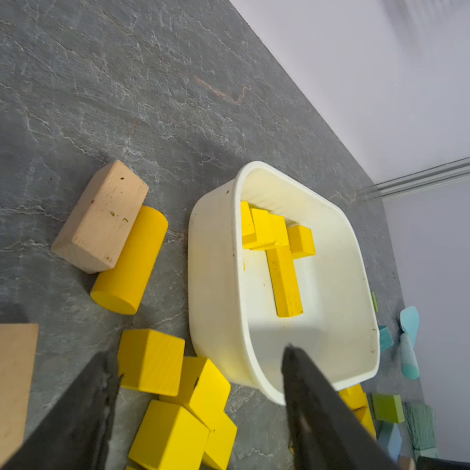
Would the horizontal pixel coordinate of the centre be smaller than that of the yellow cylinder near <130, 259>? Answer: no
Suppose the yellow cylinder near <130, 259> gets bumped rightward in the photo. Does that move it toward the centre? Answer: yes
